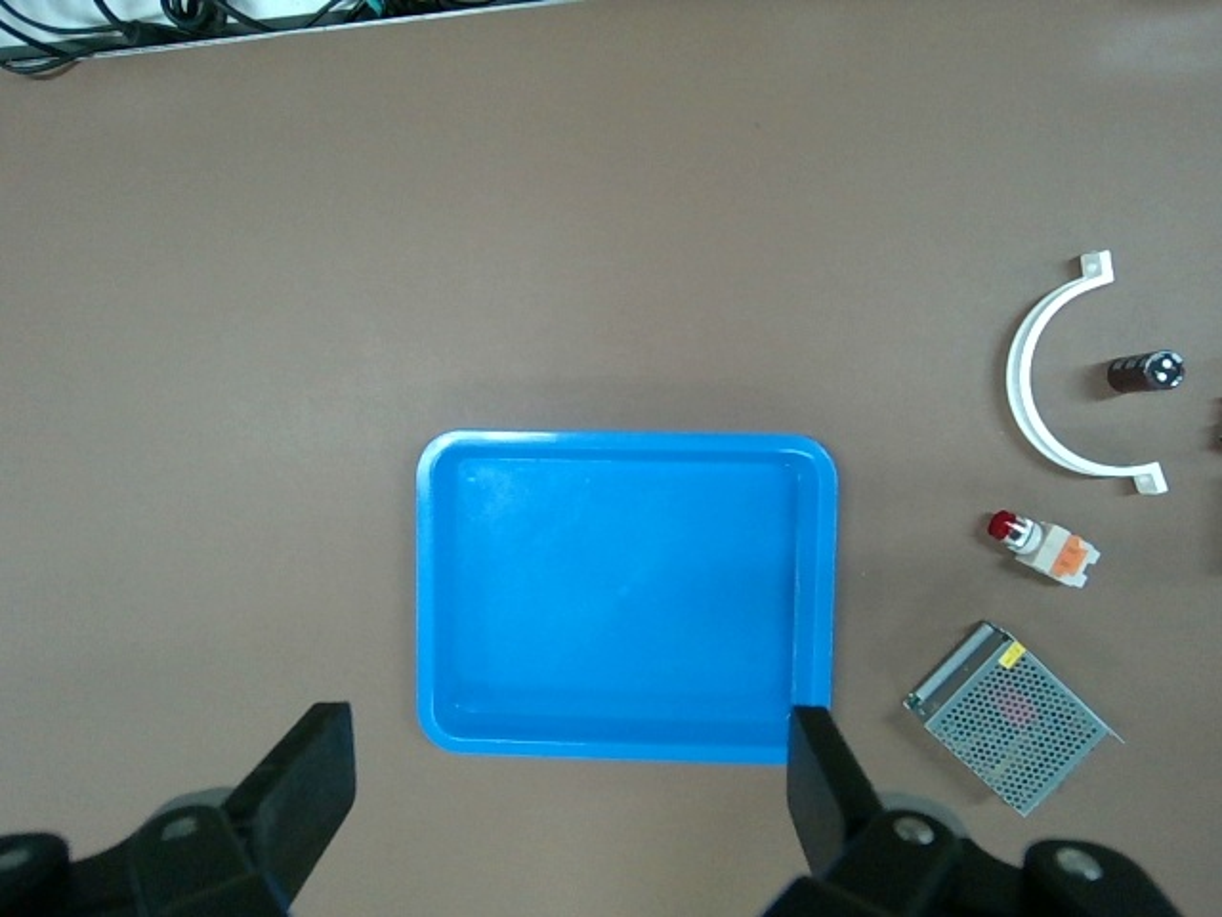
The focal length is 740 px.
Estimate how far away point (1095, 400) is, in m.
0.601
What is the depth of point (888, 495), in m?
0.611
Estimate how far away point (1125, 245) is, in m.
0.595
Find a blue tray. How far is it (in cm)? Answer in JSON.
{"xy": [625, 587], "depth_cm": 61.9}
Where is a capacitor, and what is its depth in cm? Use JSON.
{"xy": [1156, 371], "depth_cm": 55.0}
